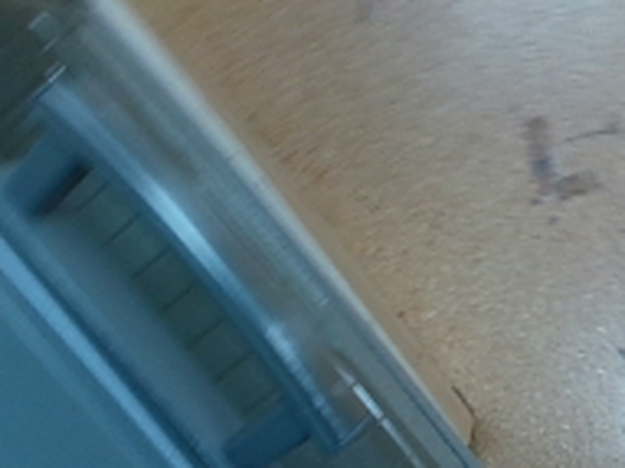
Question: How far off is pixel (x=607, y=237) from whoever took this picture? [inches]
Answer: 19.8 inches

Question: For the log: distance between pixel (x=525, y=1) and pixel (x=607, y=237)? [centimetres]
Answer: 12.6 centimetres

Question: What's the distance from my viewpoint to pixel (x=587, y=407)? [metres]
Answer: 0.509 metres

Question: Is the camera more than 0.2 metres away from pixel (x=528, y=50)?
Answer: Yes

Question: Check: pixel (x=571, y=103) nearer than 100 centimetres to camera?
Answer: Yes

